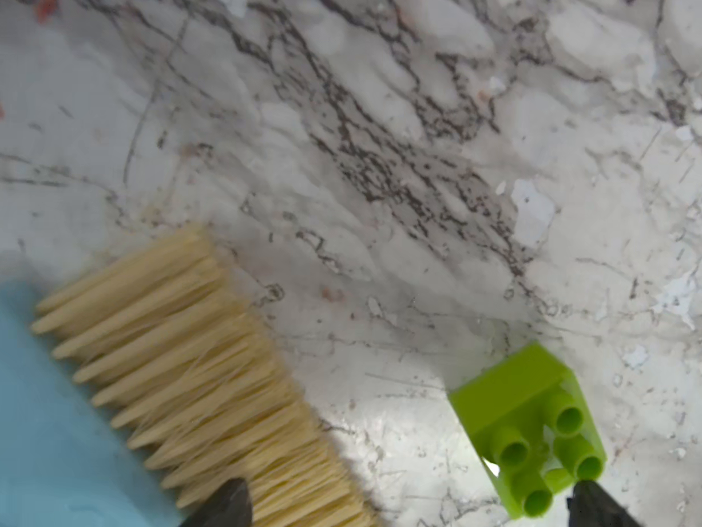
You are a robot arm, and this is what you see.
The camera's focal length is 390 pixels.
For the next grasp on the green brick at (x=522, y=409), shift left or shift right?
To center on the green brick at (x=522, y=409), the arm must translate right.
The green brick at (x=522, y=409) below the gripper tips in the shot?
No.
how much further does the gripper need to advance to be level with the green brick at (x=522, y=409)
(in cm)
The approach-axis offset between the TCP and the green brick at (x=522, y=409) is 1.1 cm.
